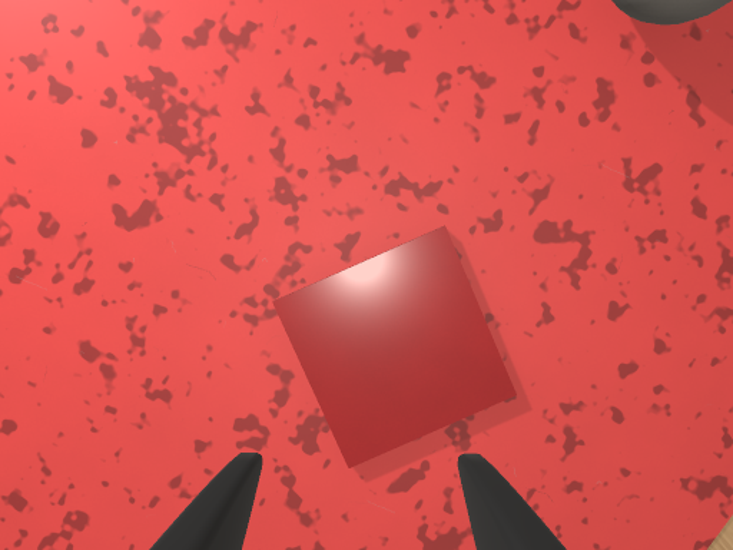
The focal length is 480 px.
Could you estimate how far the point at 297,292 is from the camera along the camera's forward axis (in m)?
0.185

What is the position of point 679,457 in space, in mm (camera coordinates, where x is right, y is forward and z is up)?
(128, 198, -75)

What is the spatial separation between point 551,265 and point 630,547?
122mm

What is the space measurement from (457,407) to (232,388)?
0.291 feet

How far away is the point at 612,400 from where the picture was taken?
19.6cm

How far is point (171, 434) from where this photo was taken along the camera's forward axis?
192mm

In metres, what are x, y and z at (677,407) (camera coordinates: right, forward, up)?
(0.126, 0.197, -0.054)

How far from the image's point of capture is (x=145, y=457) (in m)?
0.192

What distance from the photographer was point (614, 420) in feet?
0.644

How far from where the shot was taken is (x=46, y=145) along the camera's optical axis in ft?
0.600

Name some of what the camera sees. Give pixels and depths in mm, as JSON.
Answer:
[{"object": "tile", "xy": [395, 347], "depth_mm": 187}]

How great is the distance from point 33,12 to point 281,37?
91mm

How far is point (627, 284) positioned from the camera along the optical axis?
192 mm

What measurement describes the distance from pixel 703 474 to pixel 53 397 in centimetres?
26.3

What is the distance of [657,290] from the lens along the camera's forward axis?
7.59 inches
